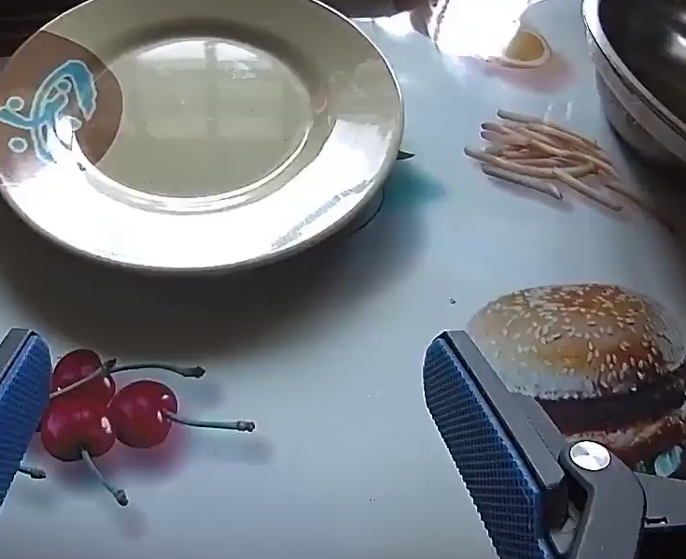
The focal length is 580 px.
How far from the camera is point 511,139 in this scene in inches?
8.46

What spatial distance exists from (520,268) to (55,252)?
0.148 meters

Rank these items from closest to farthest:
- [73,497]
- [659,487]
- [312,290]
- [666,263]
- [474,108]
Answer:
[659,487], [73,497], [312,290], [666,263], [474,108]

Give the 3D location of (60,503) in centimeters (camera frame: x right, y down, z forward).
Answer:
(-6.7, 5.9, 12.5)

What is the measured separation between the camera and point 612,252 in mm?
194

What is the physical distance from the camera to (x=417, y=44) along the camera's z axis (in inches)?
9.34

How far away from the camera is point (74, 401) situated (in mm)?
139

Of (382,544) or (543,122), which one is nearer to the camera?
(382,544)

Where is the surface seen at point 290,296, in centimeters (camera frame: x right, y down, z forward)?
(-1.5, 0.5, 16.6)

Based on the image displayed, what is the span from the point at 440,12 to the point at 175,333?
0.649ft

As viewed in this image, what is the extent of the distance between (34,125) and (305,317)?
113 millimetres

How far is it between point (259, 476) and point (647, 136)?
0.596 ft

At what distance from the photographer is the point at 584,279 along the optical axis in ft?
0.610

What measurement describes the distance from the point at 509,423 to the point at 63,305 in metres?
0.125

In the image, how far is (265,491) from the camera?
0.137 metres

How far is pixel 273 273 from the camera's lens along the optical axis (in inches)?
6.65

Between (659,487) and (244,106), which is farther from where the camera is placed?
(244,106)

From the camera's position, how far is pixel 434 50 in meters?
0.237

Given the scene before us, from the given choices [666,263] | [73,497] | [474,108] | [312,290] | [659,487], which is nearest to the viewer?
[659,487]

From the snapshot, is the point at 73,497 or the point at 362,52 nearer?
the point at 73,497

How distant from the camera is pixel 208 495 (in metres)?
0.134

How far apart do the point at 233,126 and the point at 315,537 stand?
136 mm

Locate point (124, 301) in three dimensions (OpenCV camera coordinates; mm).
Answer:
(-62, 7, 156)
